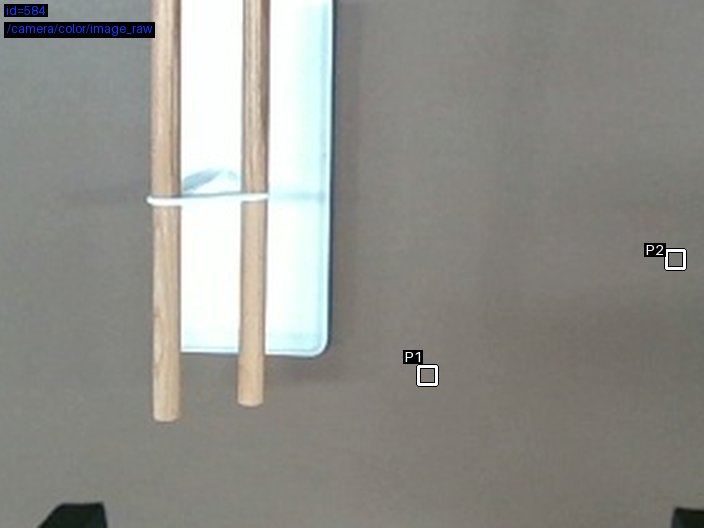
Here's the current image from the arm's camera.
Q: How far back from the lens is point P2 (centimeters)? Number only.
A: 62.3
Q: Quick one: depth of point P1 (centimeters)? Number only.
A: 65.4
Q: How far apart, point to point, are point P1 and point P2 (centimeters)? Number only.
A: 18.3
